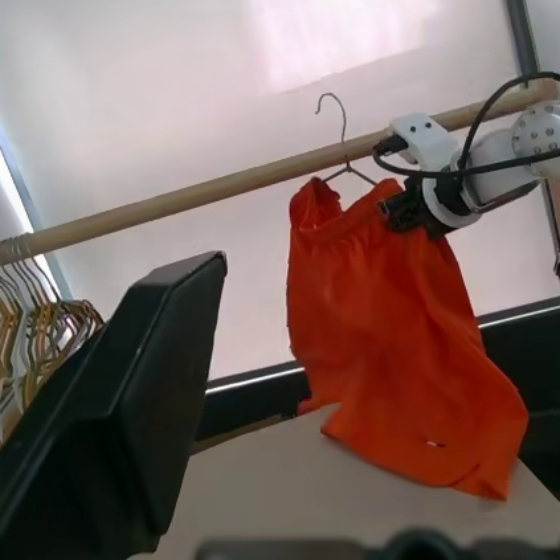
The estimated length of the bright orange shorts is 38.0 cm.
The estimated distance from the wooden rail to the bright orange shorts is 25.6 cm.
